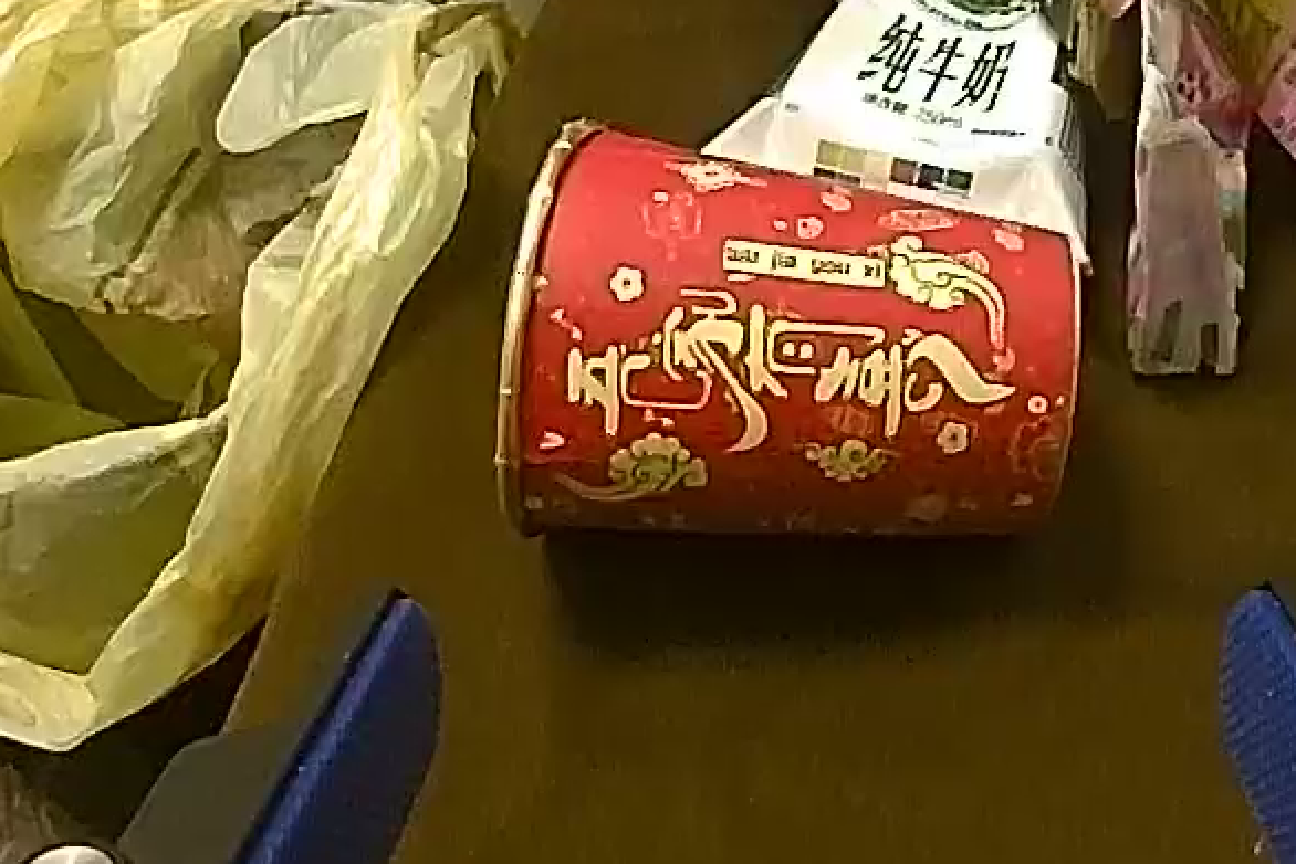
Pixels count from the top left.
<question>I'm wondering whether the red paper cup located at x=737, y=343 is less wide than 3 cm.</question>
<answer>no</answer>
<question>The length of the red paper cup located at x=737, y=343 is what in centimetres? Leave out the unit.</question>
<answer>8.5</answer>
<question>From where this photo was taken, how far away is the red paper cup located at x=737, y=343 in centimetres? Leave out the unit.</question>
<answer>19.8</answer>
